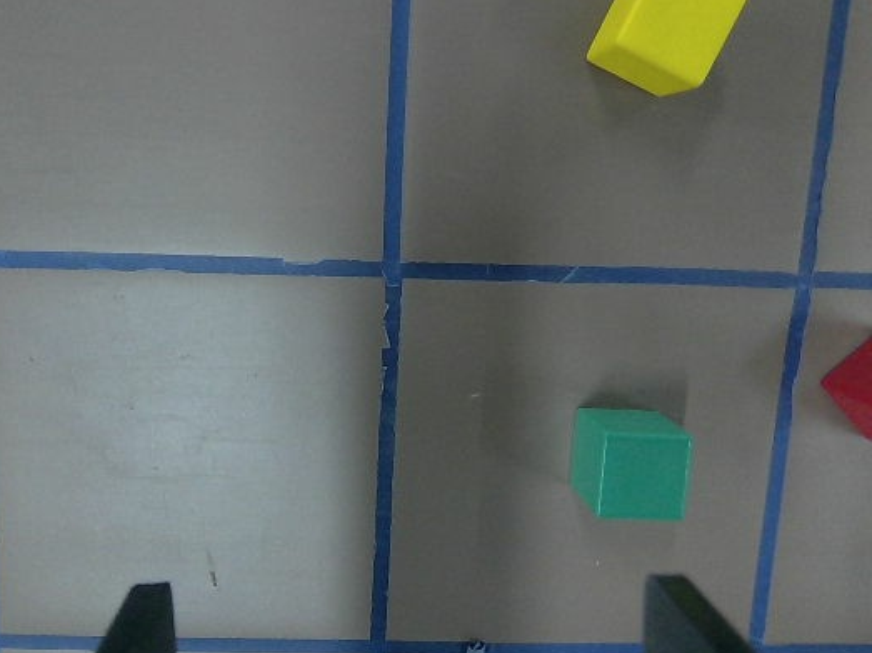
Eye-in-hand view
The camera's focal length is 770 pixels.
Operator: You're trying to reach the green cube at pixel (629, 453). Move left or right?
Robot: Right.
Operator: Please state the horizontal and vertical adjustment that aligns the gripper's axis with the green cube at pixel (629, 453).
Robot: 13.9 centimeters right, 4.3 centimeters down.
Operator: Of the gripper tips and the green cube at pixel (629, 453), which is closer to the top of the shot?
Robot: The green cube at pixel (629, 453).
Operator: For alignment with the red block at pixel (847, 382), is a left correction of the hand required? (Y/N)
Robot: N.
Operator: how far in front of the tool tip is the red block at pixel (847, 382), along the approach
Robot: About 29.2 centimeters.
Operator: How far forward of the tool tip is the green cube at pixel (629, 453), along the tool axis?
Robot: About 25.2 centimeters.
